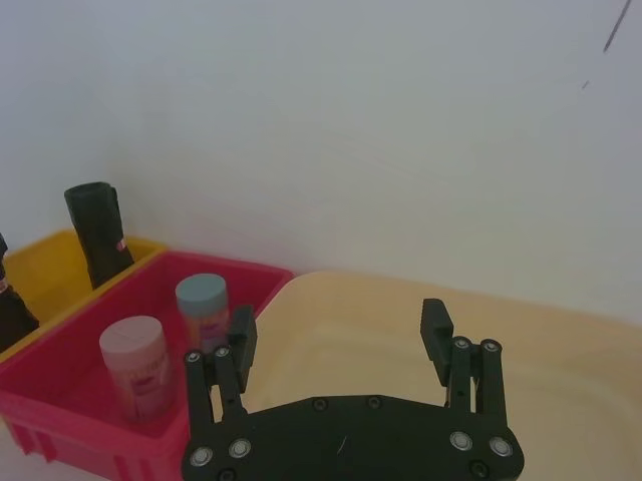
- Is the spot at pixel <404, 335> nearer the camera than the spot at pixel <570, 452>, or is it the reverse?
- The spot at pixel <570, 452>
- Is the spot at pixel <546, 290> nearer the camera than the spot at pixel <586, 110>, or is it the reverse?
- The spot at pixel <586, 110>
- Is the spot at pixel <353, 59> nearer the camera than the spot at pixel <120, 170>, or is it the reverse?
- The spot at pixel <353, 59>
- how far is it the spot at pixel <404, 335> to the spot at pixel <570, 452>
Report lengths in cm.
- 17.3cm
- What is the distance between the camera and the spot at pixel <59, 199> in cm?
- 55.1cm
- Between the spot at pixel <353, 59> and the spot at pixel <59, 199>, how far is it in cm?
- 45.8cm
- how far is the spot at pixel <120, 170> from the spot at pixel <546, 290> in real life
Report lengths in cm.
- 50.3cm
